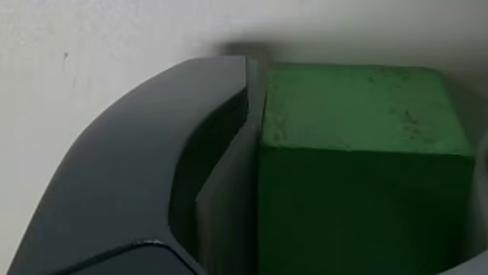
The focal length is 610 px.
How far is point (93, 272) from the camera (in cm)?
7.4
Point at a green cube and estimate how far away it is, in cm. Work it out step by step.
Position in the image: (368, 161)
Edges: (258, 183), (470, 183)
Size in the image = 470 - 258 = 212 px
Real size: about 3.7 cm
Distance = focal length * real size / size in the image = 610 * 3.7 / 212 = 10.6 cm
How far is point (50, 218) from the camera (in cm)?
8.2
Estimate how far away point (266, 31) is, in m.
0.135
